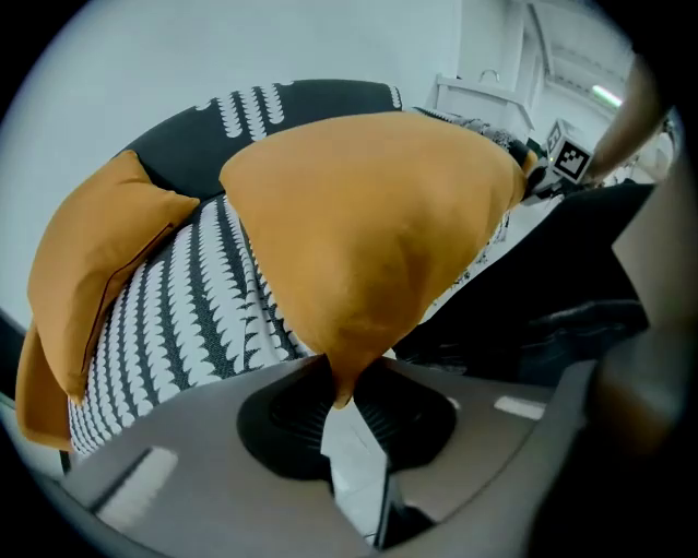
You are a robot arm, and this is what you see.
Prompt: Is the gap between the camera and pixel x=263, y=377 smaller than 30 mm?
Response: Nope.

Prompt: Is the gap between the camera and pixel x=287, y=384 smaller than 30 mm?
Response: Nope.

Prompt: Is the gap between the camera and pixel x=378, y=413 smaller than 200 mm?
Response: Yep.

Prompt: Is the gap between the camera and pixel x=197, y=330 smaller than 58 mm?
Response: Nope.

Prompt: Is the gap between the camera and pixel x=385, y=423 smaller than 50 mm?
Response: Nope.

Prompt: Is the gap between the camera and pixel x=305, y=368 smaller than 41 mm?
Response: Nope.

